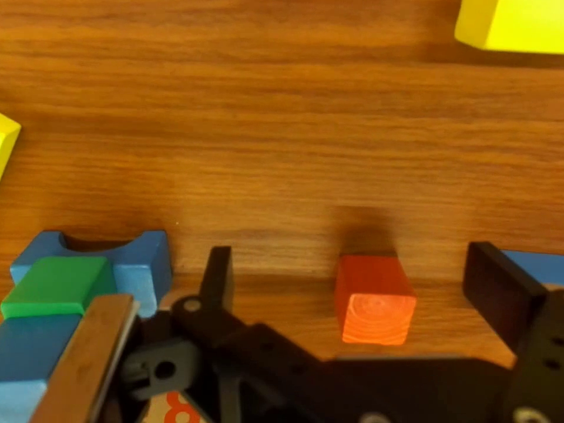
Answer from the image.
Estimate depth: the spot at pixel (282, 34). Answer in cm. Round it.
17 cm

From the camera, how far is the spot at pixel (172, 340), in cm? Round it.
11 cm

What distance separates the spot at pixel (73, 44) from the camera, in cm? Round it.
17 cm

quick check: the spot at pixel (428, 20) or the spot at pixel (5, 199) closer to cam?
the spot at pixel (428, 20)

What is the distance between the camera and the spot at pixel (359, 76), in cm? Round it.
18 cm

How far away does the spot at pixel (336, 349) sit from the point where this was shot, in cm? Round it.
25 cm

Find the distance between the spot at pixel (359, 76) and the spot at pixel (282, 34). Answer in cm. Round it.
3 cm

How far is the spot at pixel (172, 340) from the spot at pixel (5, 199), in cm? Round it.
14 cm

